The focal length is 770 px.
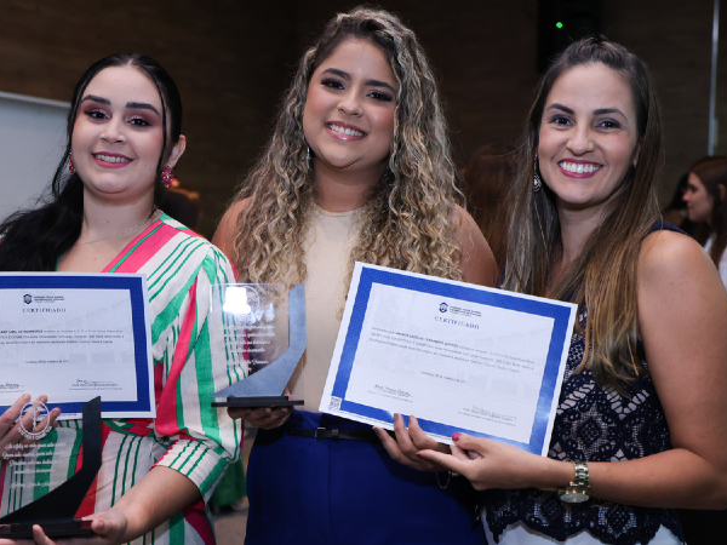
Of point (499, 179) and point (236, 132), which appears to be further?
point (236, 132)

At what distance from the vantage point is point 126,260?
141cm

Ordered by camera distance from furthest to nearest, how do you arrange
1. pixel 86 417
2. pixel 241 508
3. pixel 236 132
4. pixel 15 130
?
pixel 236 132 → pixel 15 130 → pixel 241 508 → pixel 86 417

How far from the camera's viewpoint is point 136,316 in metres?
1.28

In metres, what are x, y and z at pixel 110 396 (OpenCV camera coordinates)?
(-0.42, 0.20, 1.26)

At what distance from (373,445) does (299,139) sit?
2.37 feet

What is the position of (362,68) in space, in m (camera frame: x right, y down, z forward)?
(0.00, -0.43, 1.64)

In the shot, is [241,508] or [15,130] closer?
[241,508]

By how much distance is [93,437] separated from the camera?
1213 mm

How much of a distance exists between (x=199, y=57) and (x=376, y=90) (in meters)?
6.03

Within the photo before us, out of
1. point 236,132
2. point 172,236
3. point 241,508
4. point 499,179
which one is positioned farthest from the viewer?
point 236,132

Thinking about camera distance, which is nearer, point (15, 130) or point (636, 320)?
point (636, 320)

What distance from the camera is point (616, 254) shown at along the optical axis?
1.37m

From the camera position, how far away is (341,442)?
59.0 inches

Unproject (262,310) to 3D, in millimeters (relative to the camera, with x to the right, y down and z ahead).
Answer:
(-176, 66, 1335)

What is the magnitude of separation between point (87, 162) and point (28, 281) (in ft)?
0.91

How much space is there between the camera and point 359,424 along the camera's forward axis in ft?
4.93

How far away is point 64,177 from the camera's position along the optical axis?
5.38 ft

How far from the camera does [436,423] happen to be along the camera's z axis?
130cm

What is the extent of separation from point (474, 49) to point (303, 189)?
6381 mm

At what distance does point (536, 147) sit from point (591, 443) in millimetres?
604

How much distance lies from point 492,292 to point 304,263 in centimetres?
48

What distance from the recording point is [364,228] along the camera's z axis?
1657 millimetres
